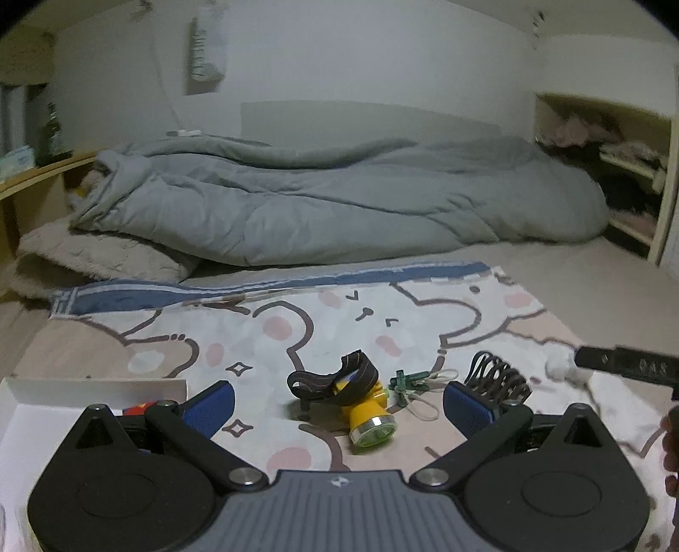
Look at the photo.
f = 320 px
In camera coordinates, the surface at x=537, y=205 has a depth of 87.4 cm.
For the cartoon-print blanket at x=425, y=314 versus the surface at x=592, y=356, the deeper object is the cartoon-print blanket at x=425, y=314.
Of the surface at x=440, y=139 and the surface at x=70, y=334, nearest the camera position is the surface at x=70, y=334.
The estimated depth of the surface at x=426, y=453 from the camera is 31.3 cm.
The range from the camera to the surface at x=397, y=271 is 66.5 cm.
Judging by eye, the surface at x=290, y=220 is 70.9 cm from the camera.
